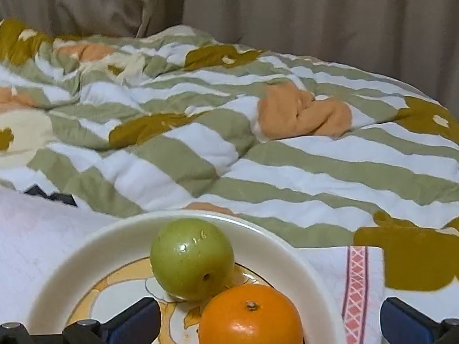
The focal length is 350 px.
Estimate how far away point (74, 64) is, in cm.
87.4
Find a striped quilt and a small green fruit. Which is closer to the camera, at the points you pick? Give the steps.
Striped quilt: at (128, 125), depth ~ 68.9 cm
Small green fruit: at (191, 254), depth ~ 20.8 cm
Compare the depths: 20.8 < 68.9
Answer: small green fruit
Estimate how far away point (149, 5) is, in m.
1.028
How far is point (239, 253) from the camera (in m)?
0.250
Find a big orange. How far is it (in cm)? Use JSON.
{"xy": [251, 337], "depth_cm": 17.3}
